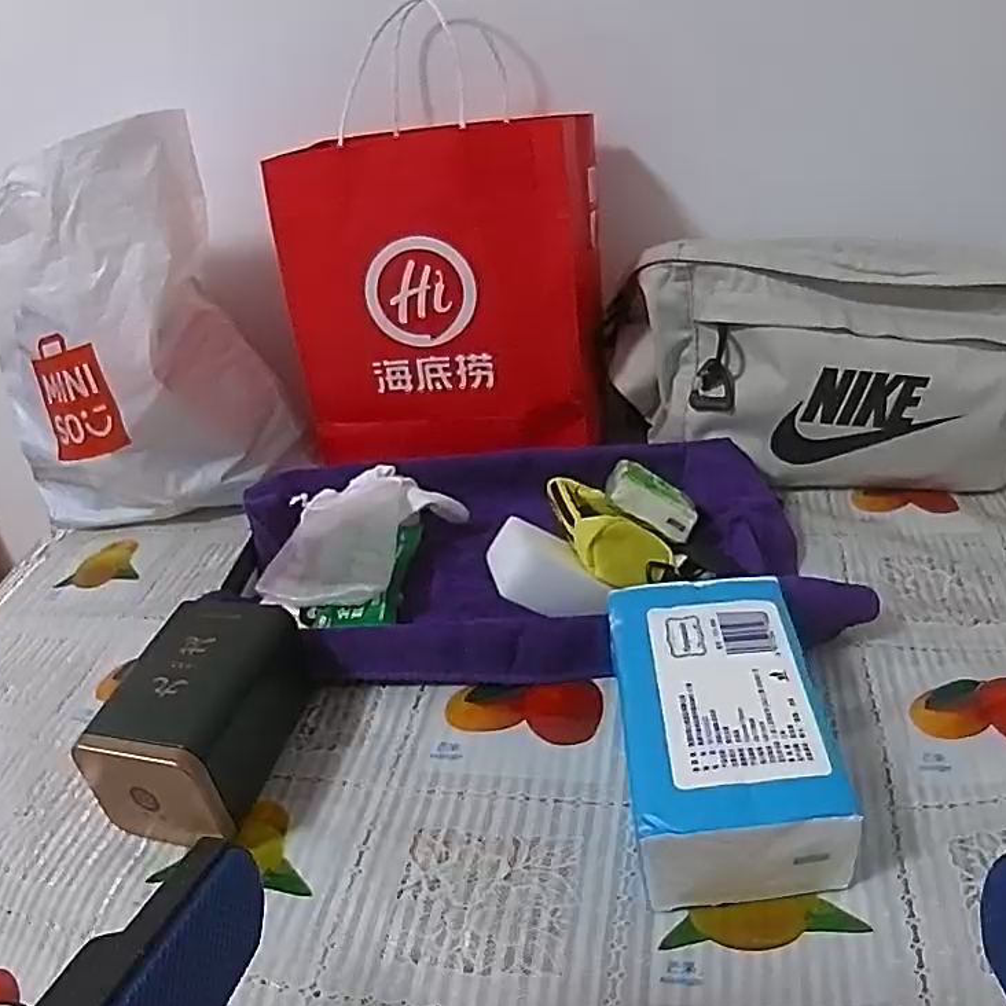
### A helper must lay a rope straight from the camera to one object. Which requires the longest rope, the blue tissue pack or the grey Nike pouch?
the grey Nike pouch

### Would the blue tissue pack have to move leftward in the picture to reach its centre?
yes

### Suppose one were moved onto the camera's line of sight to the other, both keeping their distances. Which of the grey Nike pouch or the blue tissue pack would be blocked?
the grey Nike pouch

### Would placing the grey Nike pouch require less free space than placing the blue tissue pack?
no

### If a list named the blue tissue pack as the bulky one and the grey Nike pouch as the compact one, would the list contain an error?
yes

